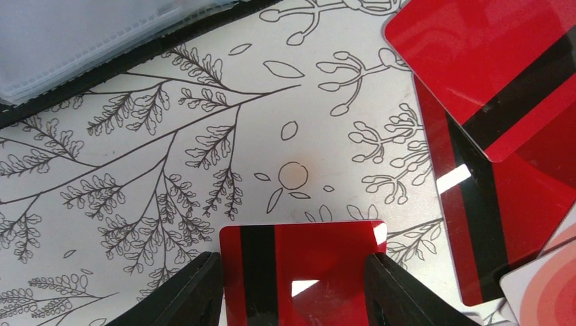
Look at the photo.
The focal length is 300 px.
[INFO] fingertip offset to the red card located at [308, 256]: right: 4 mm, up: 4 mm, forward: 2 mm
